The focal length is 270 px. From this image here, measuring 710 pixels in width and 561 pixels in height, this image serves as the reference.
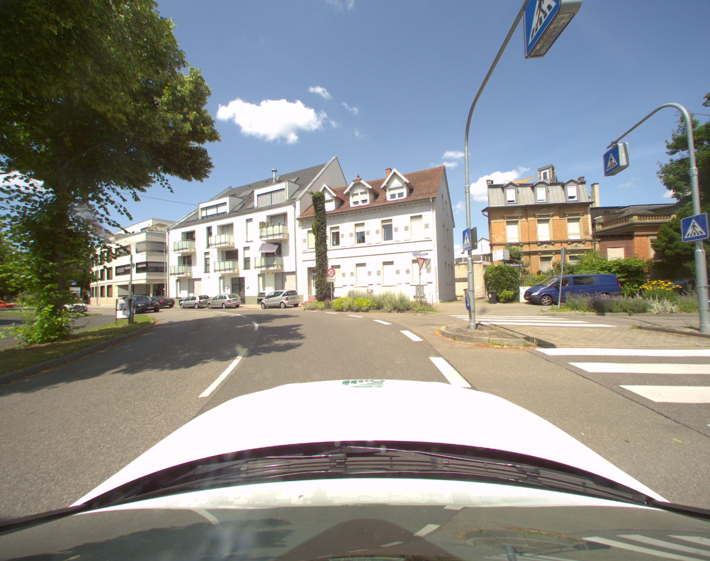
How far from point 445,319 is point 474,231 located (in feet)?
14.6

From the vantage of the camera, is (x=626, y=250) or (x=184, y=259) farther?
(x=184, y=259)

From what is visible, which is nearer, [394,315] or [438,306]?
[394,315]

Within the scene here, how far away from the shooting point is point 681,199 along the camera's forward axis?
13.7 meters

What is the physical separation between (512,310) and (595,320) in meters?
4.72

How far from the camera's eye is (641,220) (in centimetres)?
2234

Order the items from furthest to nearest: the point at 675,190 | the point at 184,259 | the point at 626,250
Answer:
the point at 184,259 > the point at 626,250 > the point at 675,190

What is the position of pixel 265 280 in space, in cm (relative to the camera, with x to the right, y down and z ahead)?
(-1011, 17, 2846)

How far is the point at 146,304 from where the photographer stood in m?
23.6

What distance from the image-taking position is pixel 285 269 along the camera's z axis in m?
27.3

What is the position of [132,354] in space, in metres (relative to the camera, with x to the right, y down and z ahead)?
(-5.50, 1.81, 6.44)

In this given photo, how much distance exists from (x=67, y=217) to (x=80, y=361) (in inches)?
222

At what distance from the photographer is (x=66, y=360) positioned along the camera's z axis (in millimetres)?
5982

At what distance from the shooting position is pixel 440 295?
22.0 meters

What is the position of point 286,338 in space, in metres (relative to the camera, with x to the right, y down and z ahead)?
(-2.13, 1.70, 7.73)

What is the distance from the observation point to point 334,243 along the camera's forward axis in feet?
84.1

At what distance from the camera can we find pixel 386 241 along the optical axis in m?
23.7

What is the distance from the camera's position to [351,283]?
2422 centimetres

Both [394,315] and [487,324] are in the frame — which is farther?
[394,315]

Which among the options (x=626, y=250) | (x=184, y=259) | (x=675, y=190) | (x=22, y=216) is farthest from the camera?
(x=184, y=259)

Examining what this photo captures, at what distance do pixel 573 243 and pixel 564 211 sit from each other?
9.29ft

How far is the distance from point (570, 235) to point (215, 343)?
2751 centimetres

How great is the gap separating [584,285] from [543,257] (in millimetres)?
6924
